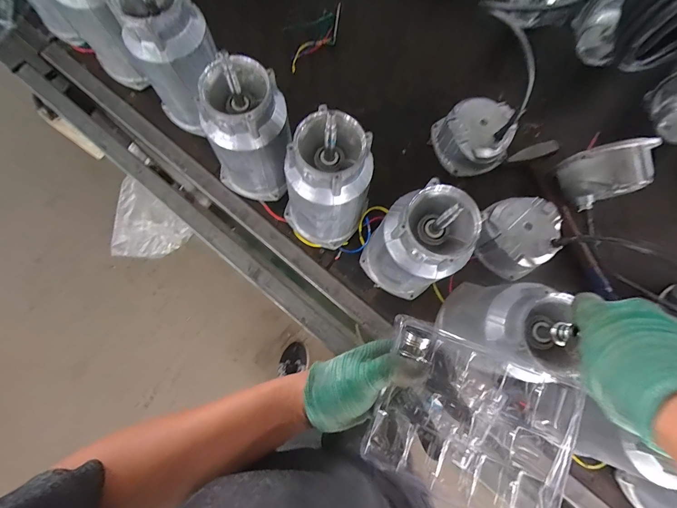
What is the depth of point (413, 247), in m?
0.428
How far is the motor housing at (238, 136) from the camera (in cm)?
50.6
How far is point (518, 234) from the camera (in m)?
0.532
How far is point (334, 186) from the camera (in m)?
0.438
